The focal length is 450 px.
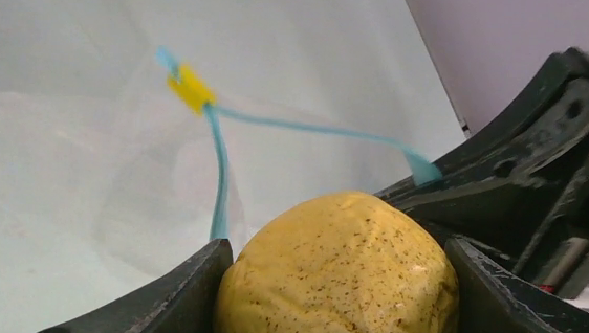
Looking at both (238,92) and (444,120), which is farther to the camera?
(444,120)

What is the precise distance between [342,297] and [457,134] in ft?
2.03

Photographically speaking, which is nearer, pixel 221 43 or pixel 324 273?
pixel 324 273

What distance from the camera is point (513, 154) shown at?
17.5 cm

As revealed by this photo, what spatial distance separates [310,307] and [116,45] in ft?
1.25

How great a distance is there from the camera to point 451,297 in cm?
11.1

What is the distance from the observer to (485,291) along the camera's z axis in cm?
10.2

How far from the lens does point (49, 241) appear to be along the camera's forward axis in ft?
1.17

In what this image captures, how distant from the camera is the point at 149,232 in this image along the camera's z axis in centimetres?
39.7

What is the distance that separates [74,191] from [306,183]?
221mm

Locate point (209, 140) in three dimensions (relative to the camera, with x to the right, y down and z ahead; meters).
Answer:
(-0.080, -0.024, 0.446)

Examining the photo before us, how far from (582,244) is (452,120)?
0.53 meters

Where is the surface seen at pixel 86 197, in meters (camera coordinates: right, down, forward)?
(-0.163, 0.025, 0.378)

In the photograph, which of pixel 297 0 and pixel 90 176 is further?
pixel 297 0

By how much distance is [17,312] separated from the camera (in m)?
0.34

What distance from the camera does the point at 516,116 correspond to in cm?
18.6

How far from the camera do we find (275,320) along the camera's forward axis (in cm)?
10.3

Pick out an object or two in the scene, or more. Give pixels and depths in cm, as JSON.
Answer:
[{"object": "yellow speckled pear", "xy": [335, 311], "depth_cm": 10.0}, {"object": "yellow slider", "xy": [191, 88], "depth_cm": 44.9}, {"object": "light blue zipper", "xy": [320, 133], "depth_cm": 52.1}]
